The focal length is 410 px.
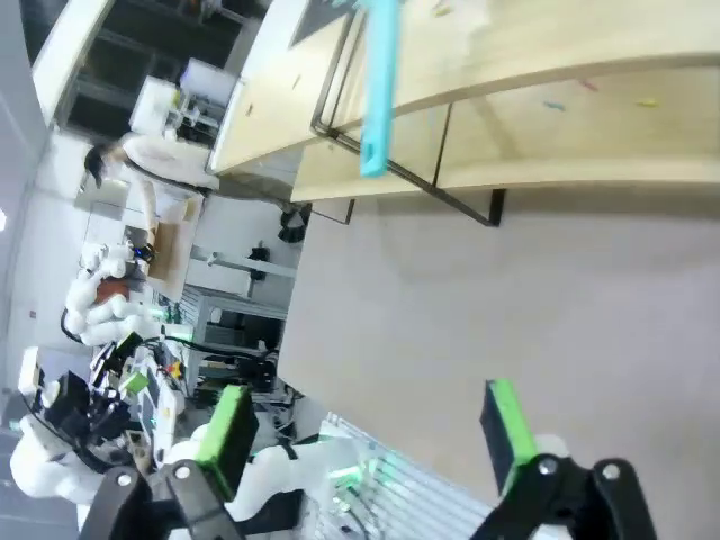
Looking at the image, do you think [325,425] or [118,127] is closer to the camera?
[325,425]

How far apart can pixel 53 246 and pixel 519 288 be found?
558.7 centimetres

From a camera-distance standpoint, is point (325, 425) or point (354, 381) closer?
point (354, 381)

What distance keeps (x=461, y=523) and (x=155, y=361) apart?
2.43 m

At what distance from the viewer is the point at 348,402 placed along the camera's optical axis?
83.7 cm

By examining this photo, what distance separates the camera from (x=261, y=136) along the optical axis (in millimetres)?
562

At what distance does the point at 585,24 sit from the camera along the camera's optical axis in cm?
20.5

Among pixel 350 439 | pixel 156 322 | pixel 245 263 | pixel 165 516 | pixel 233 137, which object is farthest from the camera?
pixel 245 263

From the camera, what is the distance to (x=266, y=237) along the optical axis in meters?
3.23

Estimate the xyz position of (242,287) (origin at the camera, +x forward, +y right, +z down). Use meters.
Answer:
(3.176, -0.946, 0.072)

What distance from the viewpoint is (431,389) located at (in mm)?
678

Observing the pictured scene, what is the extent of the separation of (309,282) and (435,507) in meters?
0.62

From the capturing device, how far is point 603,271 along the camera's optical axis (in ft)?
1.59

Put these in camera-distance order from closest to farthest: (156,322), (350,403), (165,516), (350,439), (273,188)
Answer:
(165,516)
(350,403)
(350,439)
(156,322)
(273,188)

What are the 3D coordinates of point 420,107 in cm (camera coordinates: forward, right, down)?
(33.4, 5.3, -15.1)

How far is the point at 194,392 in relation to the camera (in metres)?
2.20

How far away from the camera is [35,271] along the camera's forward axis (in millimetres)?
4075

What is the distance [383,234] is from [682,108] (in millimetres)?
624

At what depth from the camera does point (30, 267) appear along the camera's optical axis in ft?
13.24

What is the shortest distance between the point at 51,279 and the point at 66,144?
1.78 m

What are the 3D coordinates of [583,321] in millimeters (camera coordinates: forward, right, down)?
(495, 305, 58)

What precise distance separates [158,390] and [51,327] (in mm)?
3373

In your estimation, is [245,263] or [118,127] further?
[118,127]
